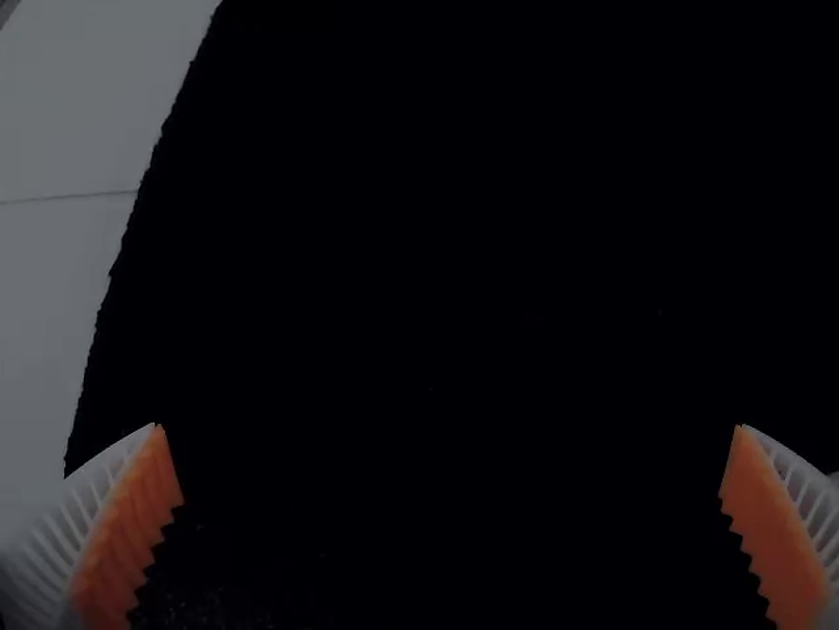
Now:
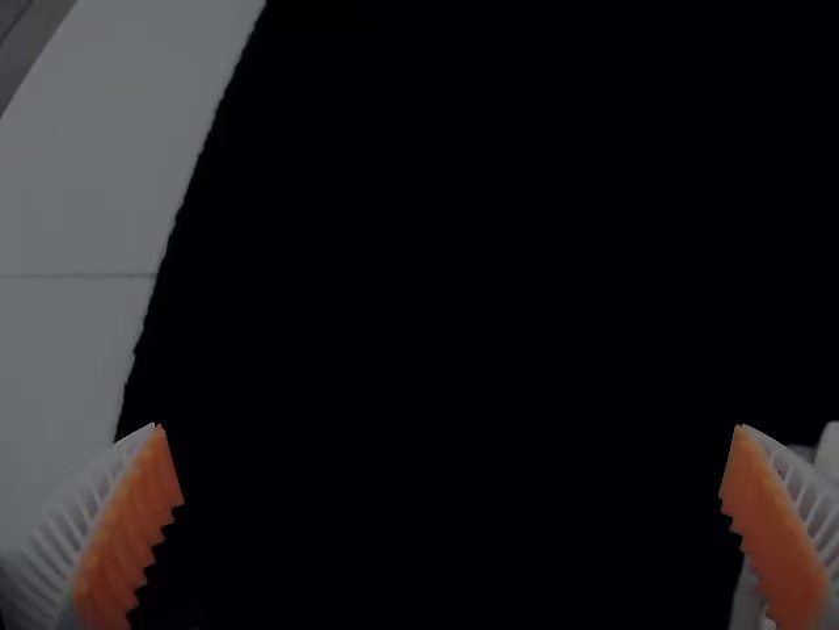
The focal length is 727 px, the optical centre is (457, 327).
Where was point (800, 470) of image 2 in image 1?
on the gripper
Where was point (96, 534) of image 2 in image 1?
on the gripper
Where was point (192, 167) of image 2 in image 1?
[182, 76]
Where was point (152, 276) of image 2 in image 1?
[134, 192]
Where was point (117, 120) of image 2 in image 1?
[106, 36]
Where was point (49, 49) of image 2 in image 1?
out of view
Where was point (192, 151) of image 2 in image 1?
[183, 60]
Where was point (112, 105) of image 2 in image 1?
[101, 22]
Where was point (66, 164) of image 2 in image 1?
[50, 85]
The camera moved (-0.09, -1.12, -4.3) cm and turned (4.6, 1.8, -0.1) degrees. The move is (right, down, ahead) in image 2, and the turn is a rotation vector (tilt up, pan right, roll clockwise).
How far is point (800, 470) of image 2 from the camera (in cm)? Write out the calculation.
Same point in image 1: it moves with the camera, so can't triangulate
Estimated depth ≈ 9.4 cm
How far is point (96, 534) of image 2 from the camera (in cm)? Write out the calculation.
Same point in image 1: it moves with the camera, so can't triangulate
Estimated depth ≈ 9.0 cm
